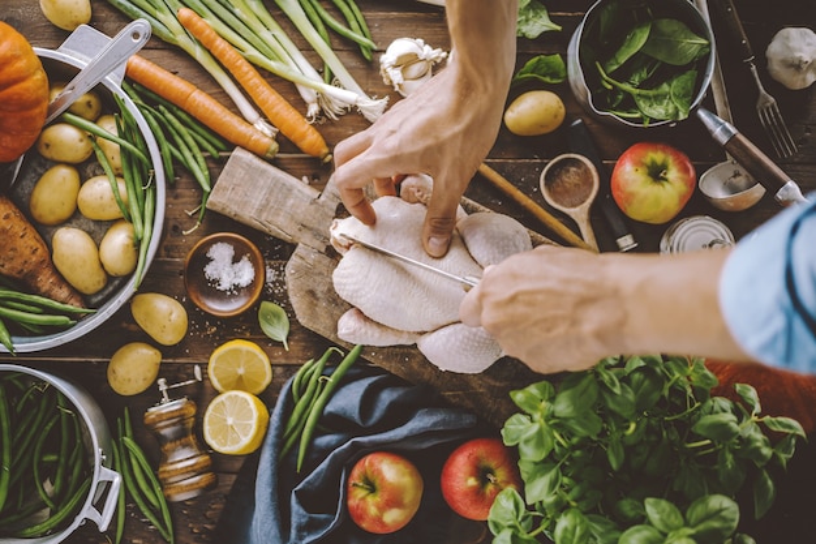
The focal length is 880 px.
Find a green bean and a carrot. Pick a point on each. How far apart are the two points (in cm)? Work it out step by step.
Green bean: at (323, 402), depth ≈ 80.0 cm
Carrot: at (257, 88), depth ≈ 83.9 cm
Difference in the image plane ≈ 30.2 cm
Depth difference = 83.9 - 80.0 = 3.9 cm
Straight-line distance = √(difference in the image plane² + depth difference²) = √(30.2² + 3.9²) = 30.5 cm
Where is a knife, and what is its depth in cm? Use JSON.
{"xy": [415, 262], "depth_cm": 71.7}
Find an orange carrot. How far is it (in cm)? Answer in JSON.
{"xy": [200, 106], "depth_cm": 83.2}
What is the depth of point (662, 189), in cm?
78.3
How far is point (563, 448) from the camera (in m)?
0.61
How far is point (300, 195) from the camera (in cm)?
81.0
